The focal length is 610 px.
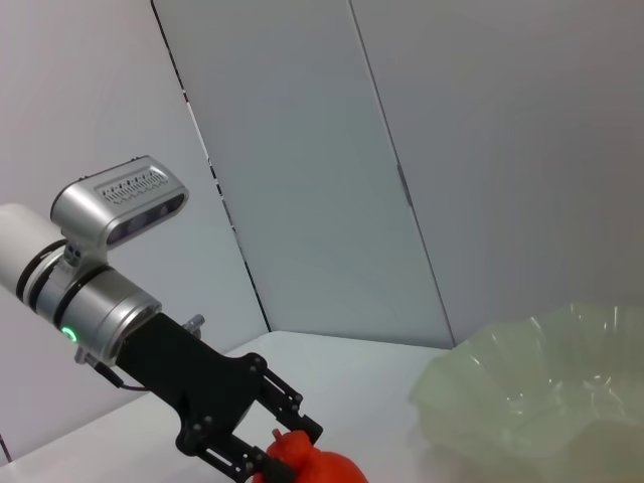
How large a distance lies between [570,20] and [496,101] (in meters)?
0.09

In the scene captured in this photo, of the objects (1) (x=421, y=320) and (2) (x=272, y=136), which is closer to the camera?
(1) (x=421, y=320)

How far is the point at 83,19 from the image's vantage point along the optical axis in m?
0.85

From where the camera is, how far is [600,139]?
1.575ft

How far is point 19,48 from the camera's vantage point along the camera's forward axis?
0.81 metres

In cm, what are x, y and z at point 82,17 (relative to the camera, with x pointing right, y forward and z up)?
(-34.2, 85.4, 31.3)

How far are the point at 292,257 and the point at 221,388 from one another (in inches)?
19.37

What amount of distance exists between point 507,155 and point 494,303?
0.514 feet

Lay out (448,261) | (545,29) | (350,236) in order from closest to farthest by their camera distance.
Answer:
(545,29), (448,261), (350,236)

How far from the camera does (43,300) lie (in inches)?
15.68

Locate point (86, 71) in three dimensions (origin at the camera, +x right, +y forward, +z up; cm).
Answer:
(-33.7, 85.4, 23.8)

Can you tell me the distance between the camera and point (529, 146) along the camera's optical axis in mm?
528

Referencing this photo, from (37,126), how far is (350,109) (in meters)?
0.43

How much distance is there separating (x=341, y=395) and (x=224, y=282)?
1.244 ft

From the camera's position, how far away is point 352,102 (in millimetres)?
671

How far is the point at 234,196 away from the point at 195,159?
84mm

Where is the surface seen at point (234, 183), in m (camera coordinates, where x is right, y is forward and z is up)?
(-0.143, 0.927, 0.091)

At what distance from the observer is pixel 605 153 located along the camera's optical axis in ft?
1.58

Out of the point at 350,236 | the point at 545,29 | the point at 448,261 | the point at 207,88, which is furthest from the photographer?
the point at 207,88

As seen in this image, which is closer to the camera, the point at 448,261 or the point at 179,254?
the point at 448,261

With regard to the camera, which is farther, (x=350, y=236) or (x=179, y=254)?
(x=179, y=254)

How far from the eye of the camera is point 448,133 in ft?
1.93

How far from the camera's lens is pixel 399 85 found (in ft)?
2.01
